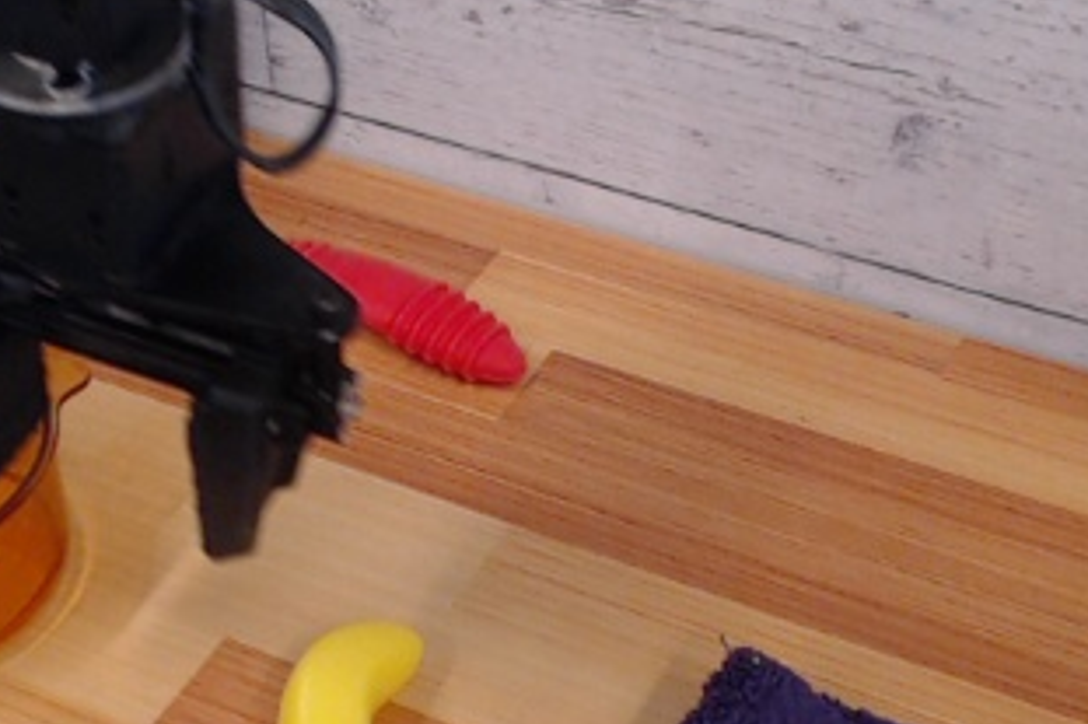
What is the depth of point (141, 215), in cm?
36.6
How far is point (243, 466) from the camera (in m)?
0.393
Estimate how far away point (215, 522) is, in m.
0.412
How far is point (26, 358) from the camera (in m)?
0.432
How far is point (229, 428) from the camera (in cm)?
38.6
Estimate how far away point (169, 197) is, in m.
0.375
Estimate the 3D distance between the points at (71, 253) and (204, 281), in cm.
2.3
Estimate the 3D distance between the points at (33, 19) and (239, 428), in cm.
8.3
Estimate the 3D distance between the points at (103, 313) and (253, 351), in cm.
3.4
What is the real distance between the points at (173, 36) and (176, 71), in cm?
0.6
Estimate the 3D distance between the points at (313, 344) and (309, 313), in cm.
0.8
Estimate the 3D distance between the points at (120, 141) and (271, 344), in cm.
4.9
